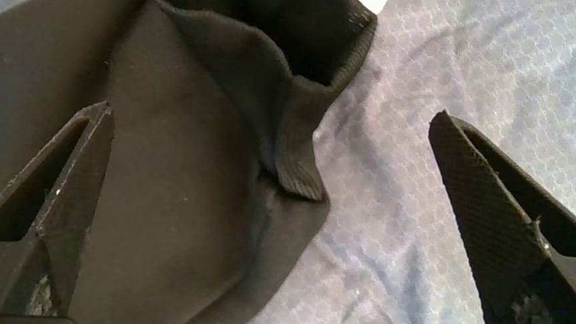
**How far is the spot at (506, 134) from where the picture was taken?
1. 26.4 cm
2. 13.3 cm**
1.

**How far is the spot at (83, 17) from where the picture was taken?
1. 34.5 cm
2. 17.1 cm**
2.

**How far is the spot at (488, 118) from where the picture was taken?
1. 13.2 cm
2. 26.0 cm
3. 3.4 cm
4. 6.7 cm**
2.

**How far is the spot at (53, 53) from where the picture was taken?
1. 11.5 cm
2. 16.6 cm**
2.

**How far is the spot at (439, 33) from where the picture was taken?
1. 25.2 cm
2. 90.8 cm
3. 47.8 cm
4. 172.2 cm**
1.

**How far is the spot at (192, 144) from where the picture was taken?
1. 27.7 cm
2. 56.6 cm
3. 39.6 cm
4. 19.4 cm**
4.

